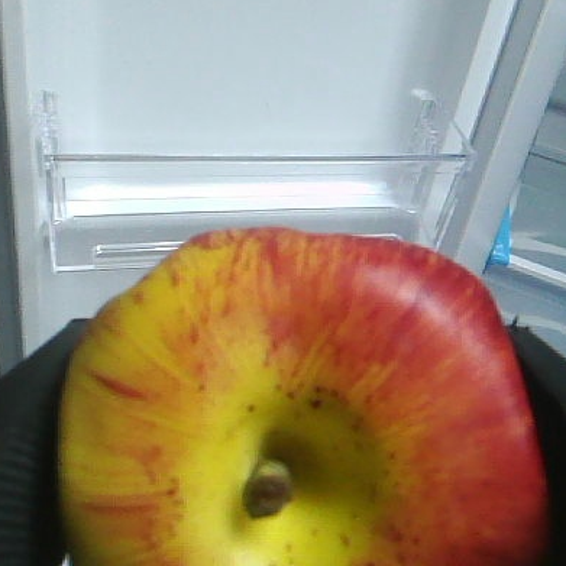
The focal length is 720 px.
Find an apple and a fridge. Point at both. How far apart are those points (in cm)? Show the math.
Apple: pixel (294, 398), depth ≈ 9.3 cm
Fridge: pixel (503, 73), depth ≈ 50.5 cm
Difference in the image plane ≈ 18.1 cm
Depth difference = 50.5 − 9.3 = 41.2 cm
Distance = √(difference in the image plane² + depth difference²) = √(18.1² + 41.2²) = 45.0 cm
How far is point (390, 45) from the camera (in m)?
0.499
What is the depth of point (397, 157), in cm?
45.0
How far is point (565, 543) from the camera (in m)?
0.087
